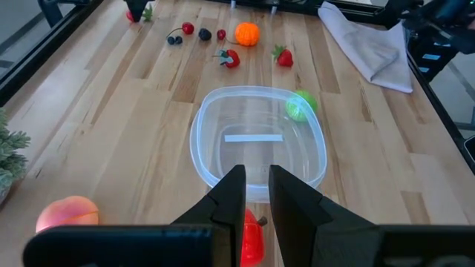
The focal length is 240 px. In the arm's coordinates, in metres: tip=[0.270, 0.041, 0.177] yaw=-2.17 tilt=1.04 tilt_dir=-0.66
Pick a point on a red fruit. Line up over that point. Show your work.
Red fruit: at (283, 55)
Going straight down, the gripper lands at: (232, 265)
Gap right in the picture ≈ 0.092 m
Gap up in the picture ≈ 0.364 m
Picture right, in the arm's axes = (cos(yaw), sin(yaw)) = (cos(-2.17), sin(-2.17)) = (-0.564, -0.826)
Picture up, in the arm's axes = (-sin(yaw), cos(yaw)) = (0.826, -0.564)
Move = gap right × picture right + gap up × picture up = 0.092 × (-0.564, -0.826) + 0.364 × (0.826, -0.564) = (0.249, -0.281) m
Goal = tip + move = (0.270, 0.041) + (0.249, -0.281) = (0.519, -0.240) m
Length of the move = √(0.249² + (-0.281)²) = 0.375 m
Lined up before moving (within 0.02 m)? 0.375 ≥ 0.02, so no
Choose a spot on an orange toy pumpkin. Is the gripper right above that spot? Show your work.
Orange toy pumpkin: at (246, 33)
Going straight down, the gripper lands at: (232, 265)
Gap right in the picture ≈ 0.021 m
Gap up in the picture ≈ 0.419 m
Picture right, in the arm's axes = (cos(yaw), sin(yaw)) = (cos(-2.17), sin(-2.17)) = (-0.564, -0.826)
Picture up, in the arm's axes = (-sin(yaw), cos(yaw)) = (0.826, -0.564)
Move = gap right × picture right + gap up × picture up = 0.021 × (-0.564, -0.826) + 0.419 × (0.826, -0.564) = (0.334, -0.254) m
Goal = tip + move = (0.270, 0.041) + (0.334, -0.254) = (0.604, -0.213) m
Length of the move = √(0.334² + (-0.254)²) = 0.420 m
Lined up (within 0.02 m)? 0.420 ≥ 0.02, so no
